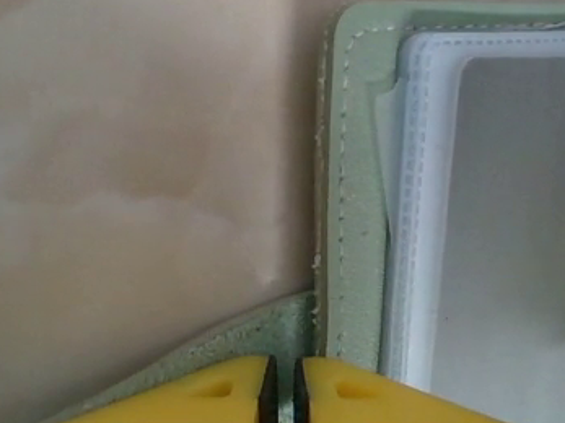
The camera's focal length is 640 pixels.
Tell me the distance from the viewpoint to pixel 199,405. Measure in cm. Tell me briefly. -> 7.6 cm or so.
what's the real distance pixel 402,15 to pixel 52,266
Measure in cm. Tell me briefly. -> approx 5.9 cm
Range to pixel 217,135 (cm)? Tell me briefly. -> Around 8.4 cm.
Distance from pixel 258,384 to pixel 217,135 (cm)? Tell me briefly. -> About 3.2 cm.
what is distance of pixel 91,384 to the camera
Measure in cm. Answer in a sentence. -> That's 8.4 cm.
please estimate depth for pixel 258,384
Measure in cm. Answer in a sentence. -> It's roughly 8.2 cm from the lens.
Distance of pixel 402,15 from the lens (cm)? Tell me briefly. -> 9.2 cm.
Is the camera more than 20 cm away from pixel 52,266? Answer yes or no. -> No.
